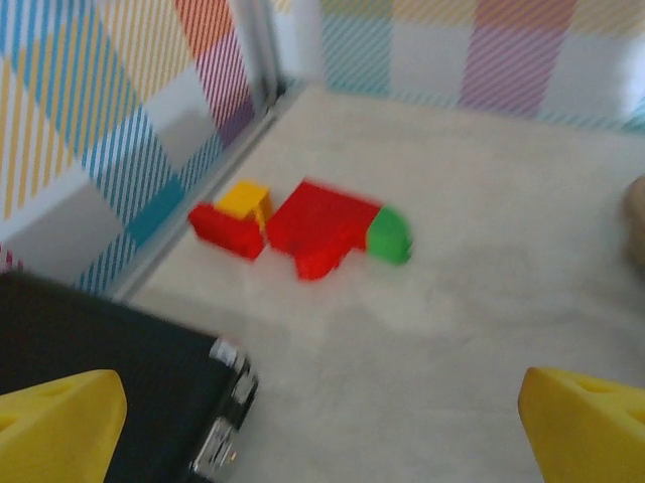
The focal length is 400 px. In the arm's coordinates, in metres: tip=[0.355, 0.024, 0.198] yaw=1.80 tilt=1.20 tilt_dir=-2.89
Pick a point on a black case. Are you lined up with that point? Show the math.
Black case: pixel (101, 352)
Spot straight below the gripper: below the image
Gap right in the image ≈ -0.129 m
Gap up in the image ≈ 0.068 m
Image right, in the arm's axes = (cos(yaw), sin(yaw)) = (cos(1.80), sin(1.80)) = (-0.227, 0.974)
Image up, in the arm's axes = (-sin(yaw), cos(yaw)) = (-0.974, -0.227)
Move = gap right · image right + gap up · image up = -0.129 · (-0.227, 0.974) + 0.068 · (-0.974, -0.227) = (-0.037, -0.141) m
Target = tip + move = (0.355, 0.024) + (-0.037, -0.141) = (0.318, -0.117) m
Distance to move = √((-0.037)² + (-0.141)²) = 0.146 m
Lined up (within 0.02 m)? 0.146 ≥ 0.02, so no
